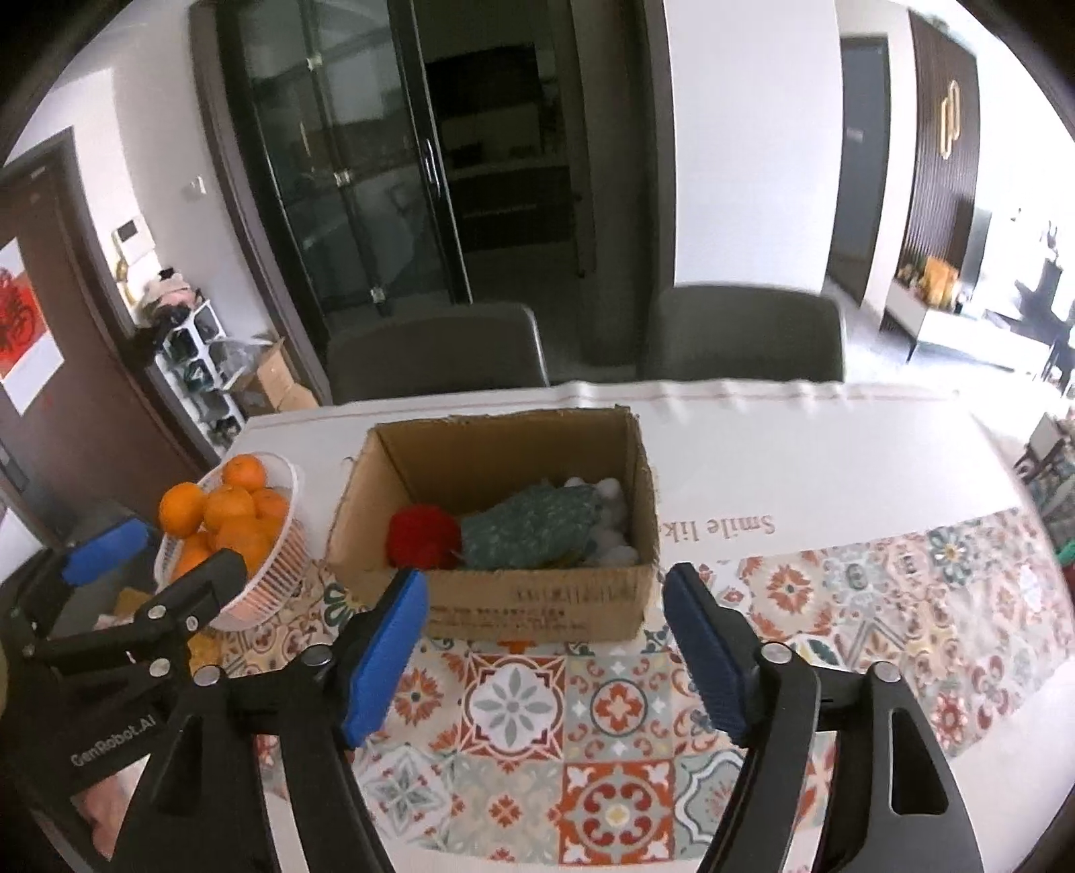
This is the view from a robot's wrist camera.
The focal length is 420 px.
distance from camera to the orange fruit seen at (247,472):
45.0cm
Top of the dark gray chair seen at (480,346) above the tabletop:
11.0cm
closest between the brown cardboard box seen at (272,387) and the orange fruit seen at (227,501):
the orange fruit
